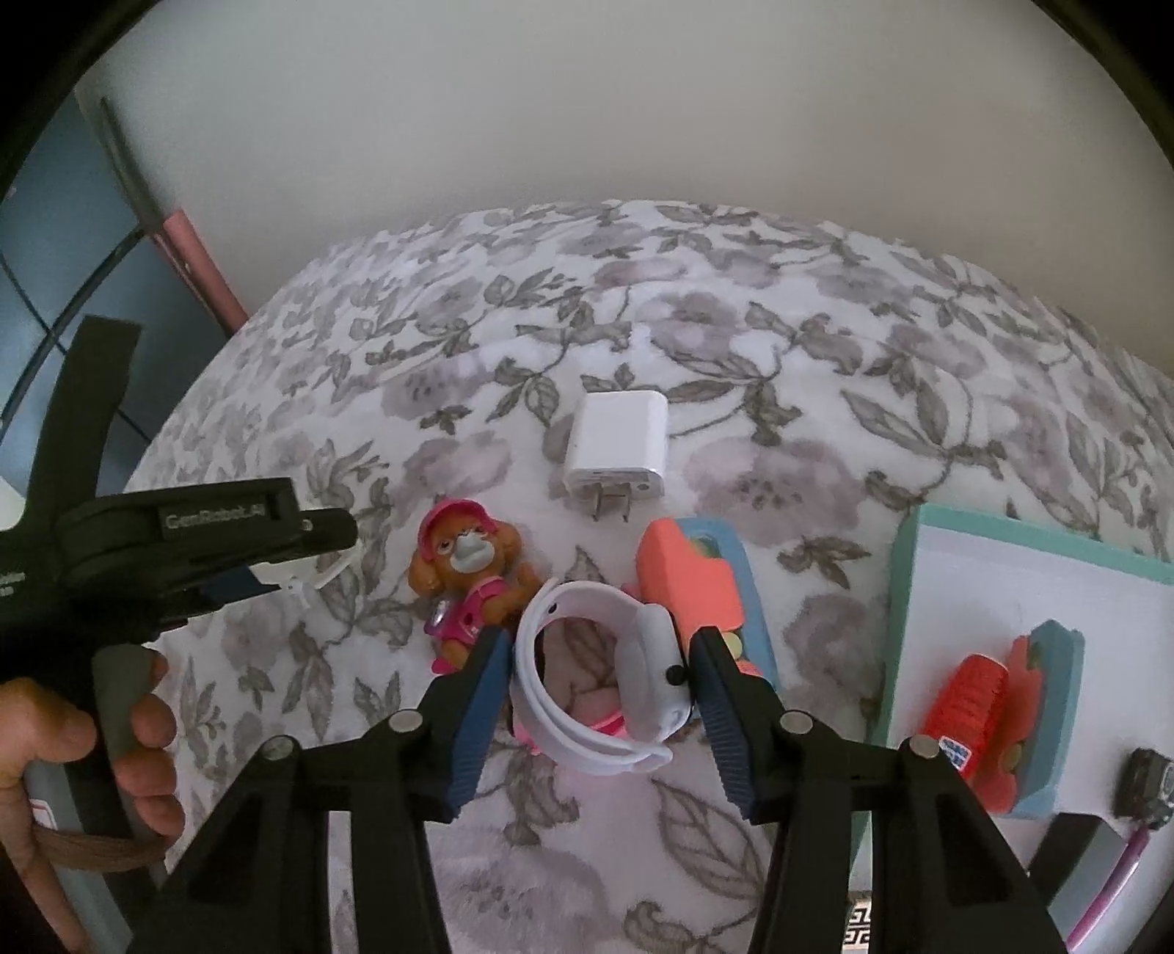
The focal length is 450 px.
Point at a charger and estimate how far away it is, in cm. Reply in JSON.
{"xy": [617, 452], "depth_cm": 17.8}
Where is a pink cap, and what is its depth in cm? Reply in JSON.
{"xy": [450, 505], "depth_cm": 17.0}
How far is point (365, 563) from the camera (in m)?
0.210
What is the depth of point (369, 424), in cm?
26.3
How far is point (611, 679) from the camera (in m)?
0.158
